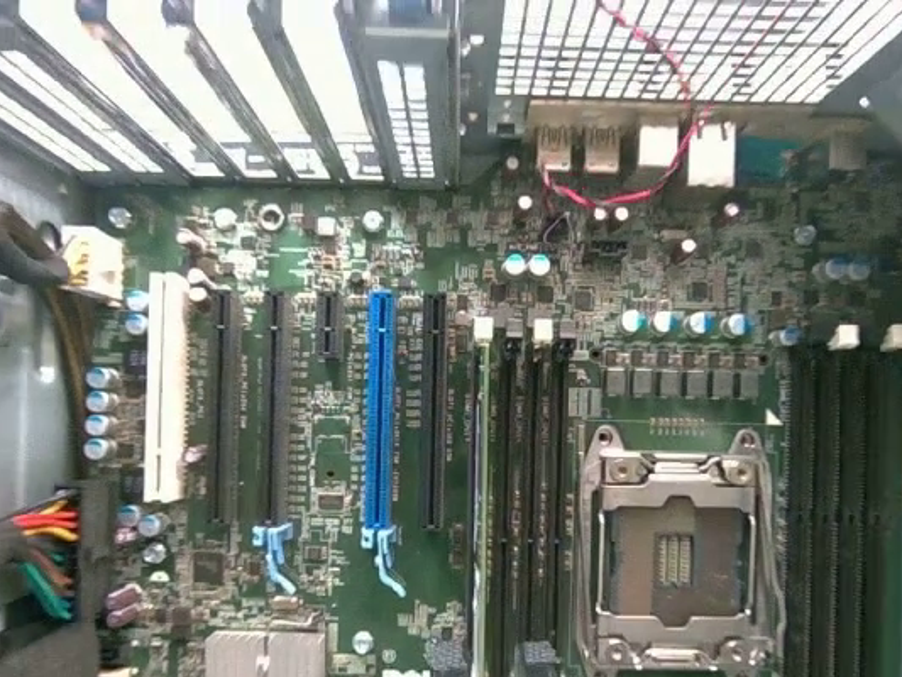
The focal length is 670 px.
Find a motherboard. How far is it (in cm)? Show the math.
Location: (417, 435)
Opposite edges: (121, 503), (901, 462)
Apparent size = √((901 − 121)² + (503 − 462)²) = 781 px
Actual size ≈ 30.8 cm
Depth = focal length × actual size ÷ apparent size = 670 × 30.8 ÷ 781 = 26.4 cm
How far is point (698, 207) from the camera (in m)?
0.259
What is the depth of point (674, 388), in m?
0.257
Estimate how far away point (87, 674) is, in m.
0.230
